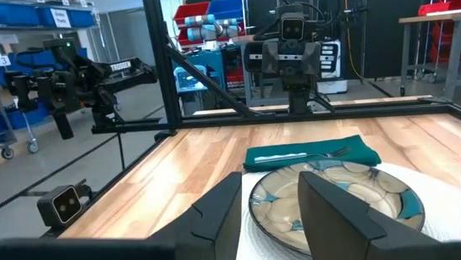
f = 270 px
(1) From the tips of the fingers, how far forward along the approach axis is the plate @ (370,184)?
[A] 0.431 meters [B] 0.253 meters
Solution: B
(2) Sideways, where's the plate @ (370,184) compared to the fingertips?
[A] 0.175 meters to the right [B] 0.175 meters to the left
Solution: A
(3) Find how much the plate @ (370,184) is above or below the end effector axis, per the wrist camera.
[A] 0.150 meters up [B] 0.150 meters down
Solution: B
